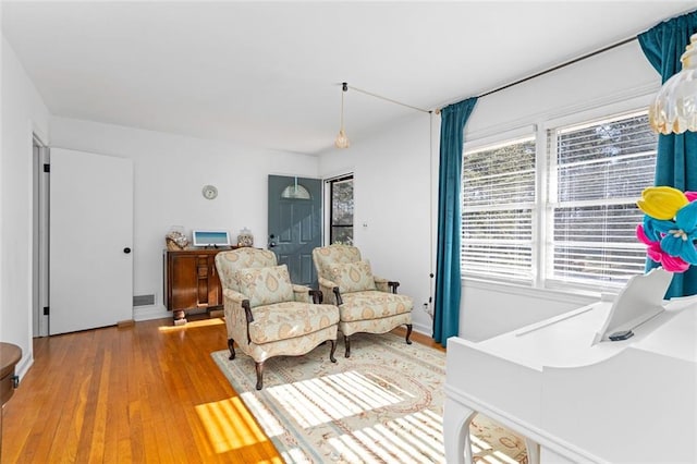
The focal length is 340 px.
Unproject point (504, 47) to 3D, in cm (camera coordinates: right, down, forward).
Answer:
(115, -136, 249)

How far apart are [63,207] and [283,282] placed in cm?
280

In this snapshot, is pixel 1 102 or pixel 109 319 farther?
pixel 109 319

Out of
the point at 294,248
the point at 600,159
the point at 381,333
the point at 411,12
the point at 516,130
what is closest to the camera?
the point at 411,12

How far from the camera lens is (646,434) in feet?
2.19

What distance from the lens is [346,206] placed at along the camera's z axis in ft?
18.6

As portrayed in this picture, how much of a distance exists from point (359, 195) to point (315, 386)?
3.03m

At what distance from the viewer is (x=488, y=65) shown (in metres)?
2.77

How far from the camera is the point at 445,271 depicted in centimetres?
353

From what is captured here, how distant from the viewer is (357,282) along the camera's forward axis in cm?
376

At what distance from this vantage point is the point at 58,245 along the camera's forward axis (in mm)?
3850

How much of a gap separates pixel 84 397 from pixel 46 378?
0.61 metres

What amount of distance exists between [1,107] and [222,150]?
2.85 metres

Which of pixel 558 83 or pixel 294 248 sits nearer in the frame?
pixel 558 83

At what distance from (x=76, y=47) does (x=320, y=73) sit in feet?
6.01

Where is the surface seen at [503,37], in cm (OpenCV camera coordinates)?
(108, -135, 236)

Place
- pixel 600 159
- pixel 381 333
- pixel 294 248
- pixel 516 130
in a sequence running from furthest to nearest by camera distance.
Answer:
pixel 294 248 > pixel 381 333 > pixel 516 130 > pixel 600 159

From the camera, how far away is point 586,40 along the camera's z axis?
2.40 metres

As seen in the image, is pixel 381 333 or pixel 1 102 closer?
pixel 1 102

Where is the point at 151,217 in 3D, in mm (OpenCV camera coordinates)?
(-2673, -200, 4609)

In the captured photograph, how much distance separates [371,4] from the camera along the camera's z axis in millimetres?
2021

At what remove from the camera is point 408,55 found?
259 centimetres

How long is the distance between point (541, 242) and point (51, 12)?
390 centimetres
